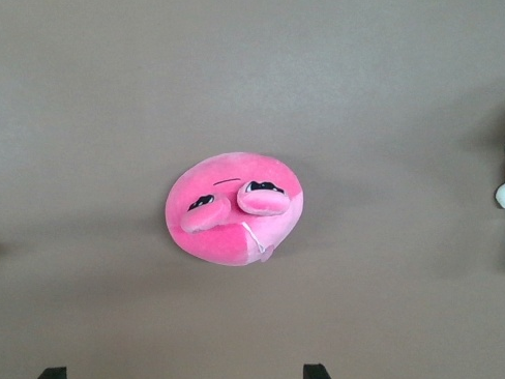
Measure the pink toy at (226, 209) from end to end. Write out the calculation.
Actual size ≈ 18.5 cm
Opposite edges: (166, 209), (301, 209)
Size in the image = 301 - 166 = 135 px
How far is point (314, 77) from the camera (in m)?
0.58
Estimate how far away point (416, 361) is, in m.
0.67
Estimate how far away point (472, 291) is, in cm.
63.5
